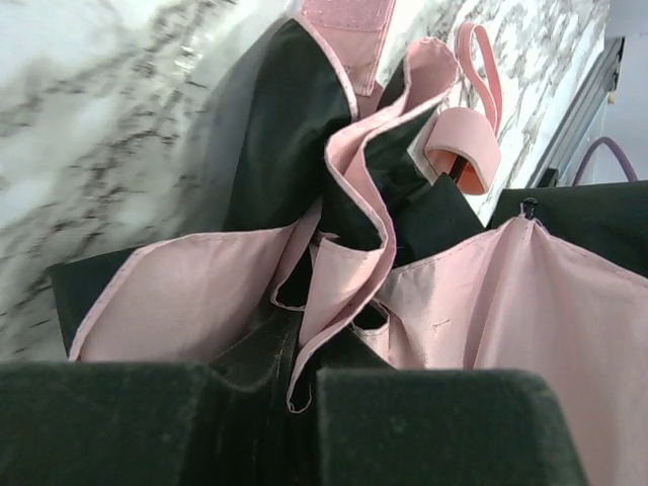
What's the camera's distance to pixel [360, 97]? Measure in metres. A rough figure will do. 0.13 meters
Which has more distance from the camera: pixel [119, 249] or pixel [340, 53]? pixel [340, 53]
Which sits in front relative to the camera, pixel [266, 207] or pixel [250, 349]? pixel [250, 349]
